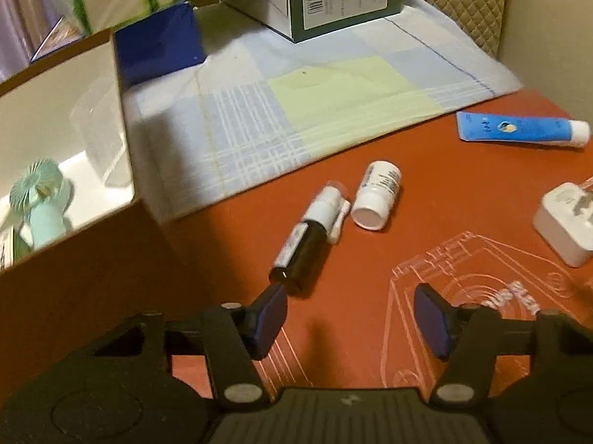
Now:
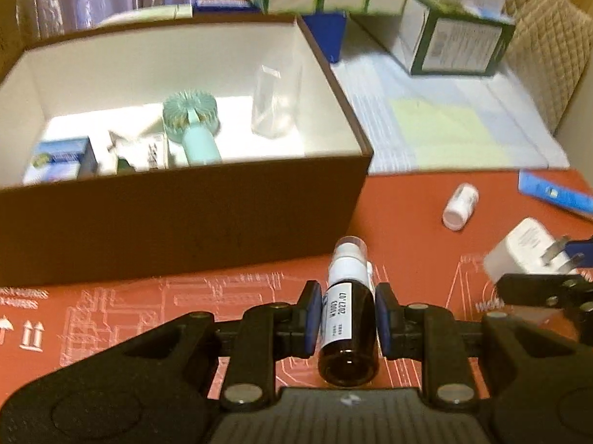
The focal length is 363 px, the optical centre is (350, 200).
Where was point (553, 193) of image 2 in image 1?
[510, 128]
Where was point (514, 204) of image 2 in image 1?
[457, 161]
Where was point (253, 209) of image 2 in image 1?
[54, 322]
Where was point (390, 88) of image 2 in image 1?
[269, 67]
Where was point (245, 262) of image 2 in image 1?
hidden
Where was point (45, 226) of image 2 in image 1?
out of view
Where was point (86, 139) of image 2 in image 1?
out of view
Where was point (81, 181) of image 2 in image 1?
out of view
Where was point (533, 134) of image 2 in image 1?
[465, 61]
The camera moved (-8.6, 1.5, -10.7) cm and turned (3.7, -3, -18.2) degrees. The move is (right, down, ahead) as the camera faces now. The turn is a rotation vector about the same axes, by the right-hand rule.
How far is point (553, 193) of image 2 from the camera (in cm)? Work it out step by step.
Same point in image 1: (510, 128)
Lens distortion: too large to triangulate
Depth ≈ 43.3 cm
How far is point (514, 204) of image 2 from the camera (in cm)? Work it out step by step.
Same point in image 1: (457, 161)
Lens distortion: too large to triangulate
Depth ≈ 41.3 cm
